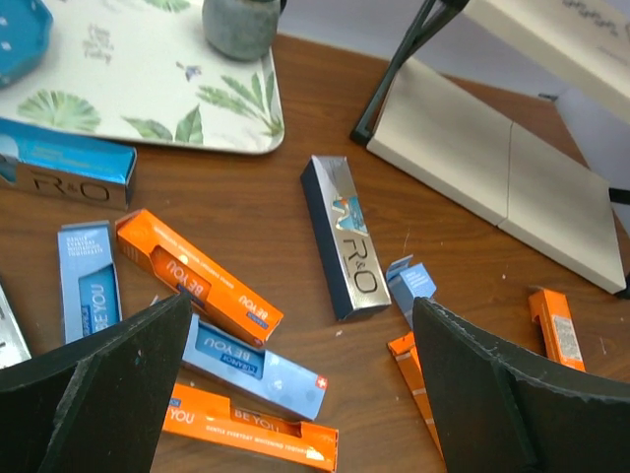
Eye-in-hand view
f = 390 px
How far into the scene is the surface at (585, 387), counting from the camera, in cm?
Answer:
6.3
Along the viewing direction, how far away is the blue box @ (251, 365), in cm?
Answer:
32.6
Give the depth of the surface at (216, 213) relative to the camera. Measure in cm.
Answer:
41.2
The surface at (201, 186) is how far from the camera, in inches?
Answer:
16.5
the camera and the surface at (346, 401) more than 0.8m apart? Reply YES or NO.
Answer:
NO.
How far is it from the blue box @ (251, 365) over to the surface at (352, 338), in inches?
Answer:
4.8
